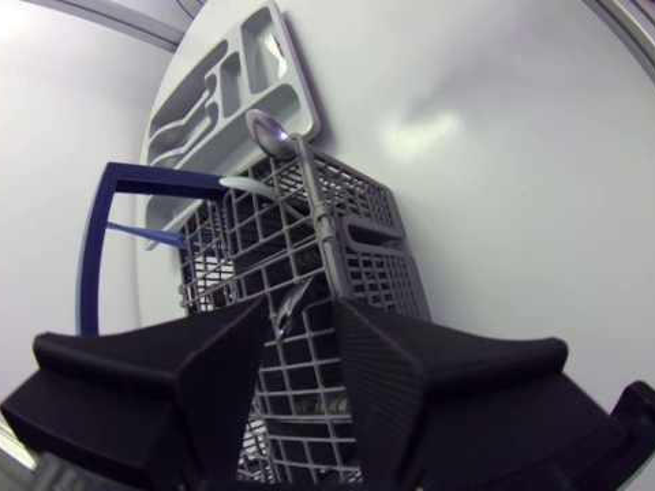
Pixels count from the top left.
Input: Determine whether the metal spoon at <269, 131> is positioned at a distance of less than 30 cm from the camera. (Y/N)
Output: Y.
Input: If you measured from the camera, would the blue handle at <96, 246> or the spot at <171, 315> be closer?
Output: The blue handle at <96, 246>, by the look of it.
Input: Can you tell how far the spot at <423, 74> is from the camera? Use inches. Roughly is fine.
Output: The spot at <423, 74> sits about 10 in away.
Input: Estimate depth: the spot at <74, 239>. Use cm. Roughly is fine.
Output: It's 52 cm away.
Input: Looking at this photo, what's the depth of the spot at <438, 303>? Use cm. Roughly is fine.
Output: 23 cm.
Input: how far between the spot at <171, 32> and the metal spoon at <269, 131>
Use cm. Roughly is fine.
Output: Best guess: 82 cm.
